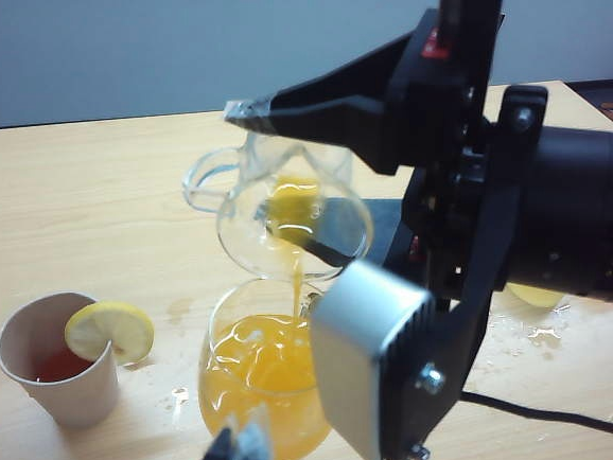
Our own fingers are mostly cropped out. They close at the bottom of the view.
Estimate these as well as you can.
In a straight line, how far is the lemon slice at [121, 323] from the fingertips?
[a] 25.5 centimetres [b] 49.8 centimetres
[a] 25.5 centimetres
tool tip to the cup at [79, 400], distance please
[a] 28.5 centimetres [b] 14.1 centimetres [c] 57.3 centimetres
[a] 28.5 centimetres
